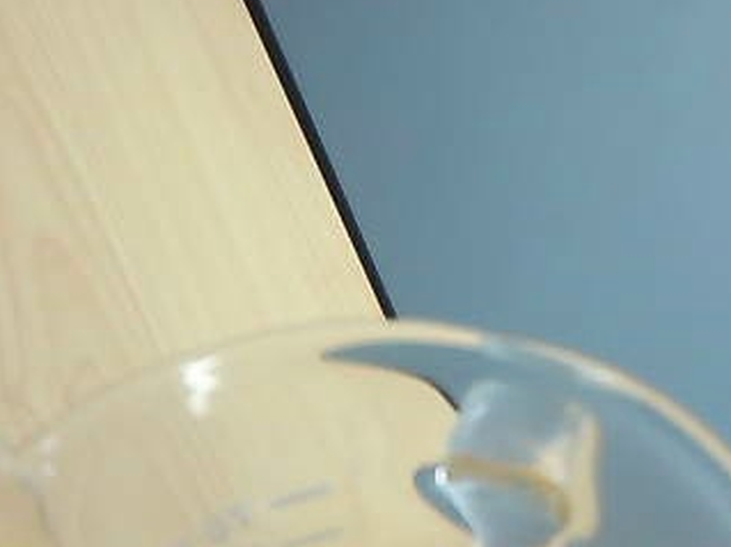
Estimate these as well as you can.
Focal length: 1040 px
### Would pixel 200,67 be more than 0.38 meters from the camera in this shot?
Yes.

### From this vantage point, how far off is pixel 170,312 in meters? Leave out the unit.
0.45

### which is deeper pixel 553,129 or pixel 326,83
pixel 326,83

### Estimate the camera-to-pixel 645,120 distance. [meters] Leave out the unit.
1.50

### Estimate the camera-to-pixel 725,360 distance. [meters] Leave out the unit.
1.53

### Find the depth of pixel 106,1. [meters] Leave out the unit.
0.50

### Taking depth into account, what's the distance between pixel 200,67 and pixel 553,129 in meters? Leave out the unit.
1.13

